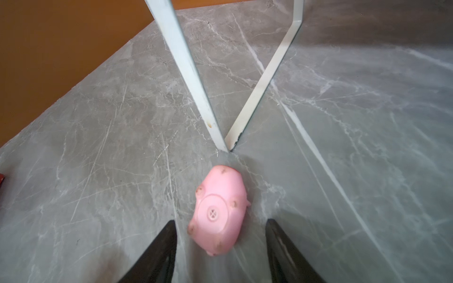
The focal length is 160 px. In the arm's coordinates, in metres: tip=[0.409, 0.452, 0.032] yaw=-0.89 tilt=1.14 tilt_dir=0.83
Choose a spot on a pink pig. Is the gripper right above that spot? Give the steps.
Pink pig: pixel (222, 202)
Spot straight below the gripper: (219, 227)
Offset right in the image ≈ 0.006 m
Offset up in the image ≈ 0.009 m
Image right, in the arm's axes = (cos(yaw), sin(yaw)) = (cos(-0.89), sin(-0.89)) = (0.629, -0.777)
Image up, in the arm's axes = (-sin(yaw), cos(yaw)) = (0.777, 0.629)
Move = offset right × image right + offset up × image up = 0.006 × (0.629, -0.777) + 0.009 × (0.777, 0.629) = (0.011, 0.001) m
New position = tip + move = (0.409, 0.452) + (0.011, 0.001) = (0.420, 0.453) m
Length of the move = √(0.011² + 0.001²) = 0.011 m
Lined up (within 0.02 m)? 0.011 < 0.02, so yes
